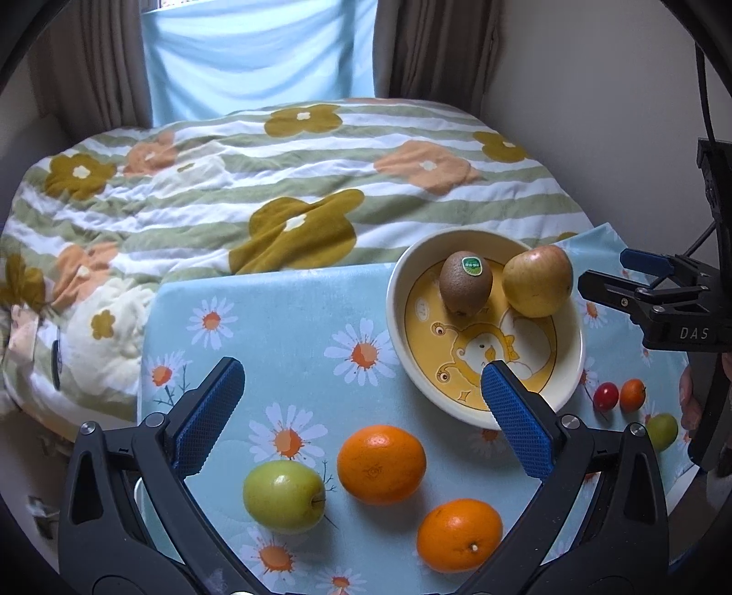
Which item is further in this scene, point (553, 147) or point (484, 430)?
point (553, 147)

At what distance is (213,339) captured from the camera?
0.22 meters

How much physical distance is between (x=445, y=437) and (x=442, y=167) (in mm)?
691

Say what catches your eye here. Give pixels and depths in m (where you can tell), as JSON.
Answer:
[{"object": "green apple", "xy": [284, 494], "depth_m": 0.122}, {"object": "kiwi", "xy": [465, 284], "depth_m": 0.226}, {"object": "red-yellow apple", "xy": [538, 280], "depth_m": 0.203}, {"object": "cream bowl", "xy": [567, 380], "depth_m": 0.185}, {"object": "small green fruit", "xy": [662, 430]}, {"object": "flowered striped quilt", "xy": [275, 183], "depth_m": 0.646}]

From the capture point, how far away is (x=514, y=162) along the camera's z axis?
2.517 ft

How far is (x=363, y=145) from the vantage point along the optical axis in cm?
76.3

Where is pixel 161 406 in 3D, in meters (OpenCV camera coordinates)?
(-0.176, 0.109, 0.179)

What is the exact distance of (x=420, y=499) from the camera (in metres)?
0.16

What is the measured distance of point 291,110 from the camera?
862 mm

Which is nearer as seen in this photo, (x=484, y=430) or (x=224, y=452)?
(x=224, y=452)

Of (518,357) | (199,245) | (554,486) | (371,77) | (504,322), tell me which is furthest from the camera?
(371,77)

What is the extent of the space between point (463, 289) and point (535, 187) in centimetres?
66.7

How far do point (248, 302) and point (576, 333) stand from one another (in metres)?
0.32

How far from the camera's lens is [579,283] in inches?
5.47

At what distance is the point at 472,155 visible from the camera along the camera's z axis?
784 mm

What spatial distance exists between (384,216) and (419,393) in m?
0.42

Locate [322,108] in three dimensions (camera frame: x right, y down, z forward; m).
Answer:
(-0.148, -0.605, 0.863)

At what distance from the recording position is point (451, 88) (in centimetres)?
112.1
